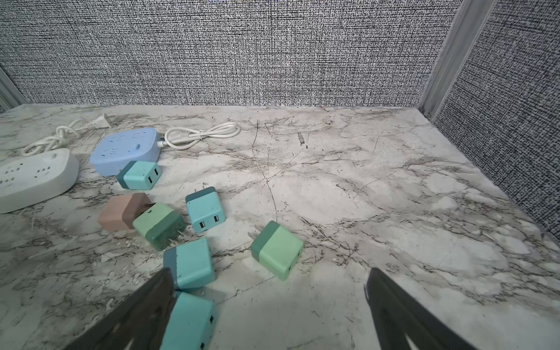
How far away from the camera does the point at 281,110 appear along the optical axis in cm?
50.3

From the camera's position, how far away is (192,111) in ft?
1.69

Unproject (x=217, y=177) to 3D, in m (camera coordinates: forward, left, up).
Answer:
(0.327, 0.091, -0.015)

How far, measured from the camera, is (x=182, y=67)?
1.734 ft

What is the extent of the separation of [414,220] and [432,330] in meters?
0.24

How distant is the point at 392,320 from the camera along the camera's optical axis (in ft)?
0.27

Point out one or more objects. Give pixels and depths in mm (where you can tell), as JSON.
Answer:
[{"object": "two-tone green plug", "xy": [277, 257], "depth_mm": 200}, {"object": "rounded white socket block", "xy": [33, 178]}, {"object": "rounded pale-blue socket block", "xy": [127, 152], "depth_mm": 334}, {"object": "pink-and-brown plug", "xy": [121, 215], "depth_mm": 243}]

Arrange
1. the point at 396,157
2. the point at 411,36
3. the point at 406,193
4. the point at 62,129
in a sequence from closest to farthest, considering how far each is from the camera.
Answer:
1. the point at 406,193
2. the point at 396,157
3. the point at 62,129
4. the point at 411,36

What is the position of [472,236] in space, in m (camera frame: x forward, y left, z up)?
(0.238, -0.245, -0.078)

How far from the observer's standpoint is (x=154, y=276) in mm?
86

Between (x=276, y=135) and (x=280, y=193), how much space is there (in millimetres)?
158

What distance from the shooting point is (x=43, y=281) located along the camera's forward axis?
21.4cm

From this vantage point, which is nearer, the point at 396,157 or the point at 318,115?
the point at 396,157

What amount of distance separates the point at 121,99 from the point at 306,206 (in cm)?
64.2

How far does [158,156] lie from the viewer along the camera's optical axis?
0.37m

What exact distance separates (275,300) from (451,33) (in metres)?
0.61

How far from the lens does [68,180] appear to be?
311 millimetres

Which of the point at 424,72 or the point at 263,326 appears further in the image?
the point at 424,72
